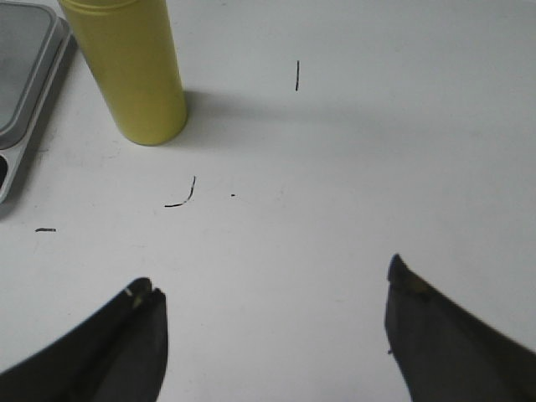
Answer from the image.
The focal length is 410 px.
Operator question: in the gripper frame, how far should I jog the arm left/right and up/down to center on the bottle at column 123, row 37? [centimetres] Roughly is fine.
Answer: To line the gripper up with the bottle at column 123, row 37 in its own frame, it should move 9 centimetres left and 7 centimetres up.
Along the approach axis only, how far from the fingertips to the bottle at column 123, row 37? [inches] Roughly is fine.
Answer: The approach depth from the fingertips to the bottle at column 123, row 37 is about 7 inches.
